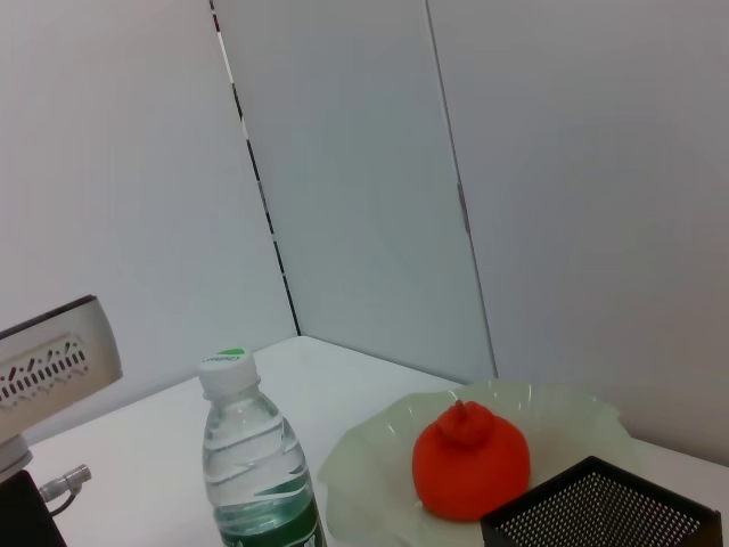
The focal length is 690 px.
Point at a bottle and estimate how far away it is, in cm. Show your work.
Position in the image: (254, 462)
Opposite edges: (202, 466), (298, 443)
Size in pixels = √((298 - 202)² + (466 - 443)²) = 99 px
True size ≈ 5.6 cm
Distance = focal length · true size / size in pixels = 690 · 5.6 / 99 = 39.0 cm
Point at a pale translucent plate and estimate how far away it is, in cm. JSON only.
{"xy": [376, 509], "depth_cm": 50.0}
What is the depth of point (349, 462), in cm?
51.8
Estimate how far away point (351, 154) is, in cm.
76.4
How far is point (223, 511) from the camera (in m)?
0.401
